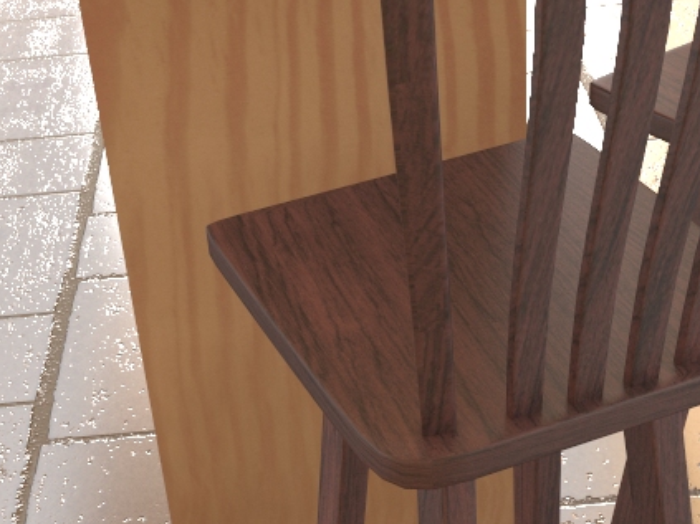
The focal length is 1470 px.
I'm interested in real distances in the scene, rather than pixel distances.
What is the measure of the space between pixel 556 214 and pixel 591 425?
20cm

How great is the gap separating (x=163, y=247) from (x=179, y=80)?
240 mm

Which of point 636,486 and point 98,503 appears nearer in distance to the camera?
point 636,486

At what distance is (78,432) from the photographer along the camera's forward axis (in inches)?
99.9

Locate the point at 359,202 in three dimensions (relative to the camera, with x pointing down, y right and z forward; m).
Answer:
(-0.06, 0.01, 1.39)

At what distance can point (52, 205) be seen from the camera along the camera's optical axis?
10.7ft

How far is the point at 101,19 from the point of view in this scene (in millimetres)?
1775

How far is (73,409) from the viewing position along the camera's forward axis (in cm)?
260

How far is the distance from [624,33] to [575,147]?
575mm

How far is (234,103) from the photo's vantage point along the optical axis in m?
1.84

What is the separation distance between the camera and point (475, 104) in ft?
6.10

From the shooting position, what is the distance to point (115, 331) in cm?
281

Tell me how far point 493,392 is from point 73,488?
4.71ft

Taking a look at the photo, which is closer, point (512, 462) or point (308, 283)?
point (512, 462)

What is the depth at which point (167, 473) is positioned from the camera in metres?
2.13

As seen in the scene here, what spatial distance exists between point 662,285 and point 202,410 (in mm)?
1127

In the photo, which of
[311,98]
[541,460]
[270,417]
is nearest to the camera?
[541,460]

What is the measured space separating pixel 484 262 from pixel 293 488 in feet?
3.16

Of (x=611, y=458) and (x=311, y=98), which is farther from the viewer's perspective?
(x=611, y=458)

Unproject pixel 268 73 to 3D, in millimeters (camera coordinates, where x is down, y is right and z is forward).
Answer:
(-233, -101, 1823)

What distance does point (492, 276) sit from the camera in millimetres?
1259

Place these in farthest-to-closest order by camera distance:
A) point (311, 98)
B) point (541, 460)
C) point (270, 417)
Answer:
point (270, 417) > point (311, 98) > point (541, 460)

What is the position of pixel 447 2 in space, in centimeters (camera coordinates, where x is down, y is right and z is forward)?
(-31, 12, 179)
